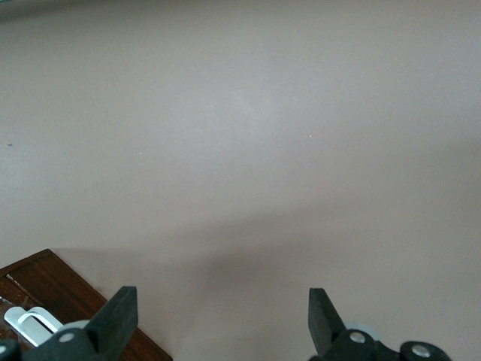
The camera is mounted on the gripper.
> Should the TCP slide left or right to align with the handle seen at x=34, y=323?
left
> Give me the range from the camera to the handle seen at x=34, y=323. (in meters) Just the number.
0.437
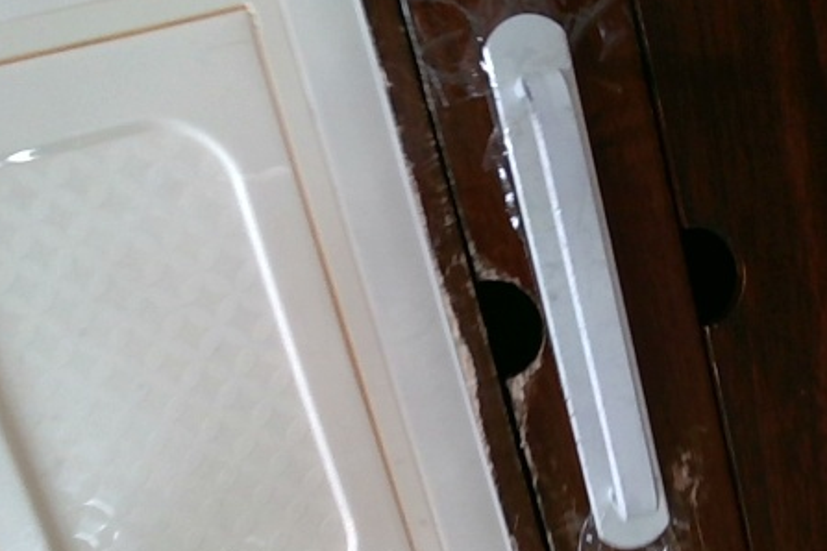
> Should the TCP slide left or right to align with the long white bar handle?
right
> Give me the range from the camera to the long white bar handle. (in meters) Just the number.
0.252
